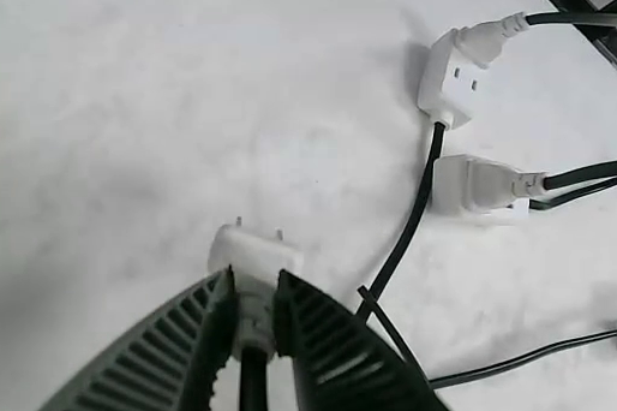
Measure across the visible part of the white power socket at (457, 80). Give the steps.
True size ≈ 3.0 cm
Edges: (425, 70), (482, 88)
Size in the image = sqrt((482 - 425)^2 + (88 - 70)^2) = 60 px
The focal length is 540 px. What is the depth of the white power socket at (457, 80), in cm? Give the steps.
Distance = focal length * true size / size in the image = 540 * 3.0 / 60 = 27.0 cm
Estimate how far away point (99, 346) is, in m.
0.165
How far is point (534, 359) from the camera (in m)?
0.245
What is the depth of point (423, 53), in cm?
29.6
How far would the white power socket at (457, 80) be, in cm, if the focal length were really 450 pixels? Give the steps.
Distance = focal length * true size / size in the image = 450 * 3.0 / 60 = 22.5 cm
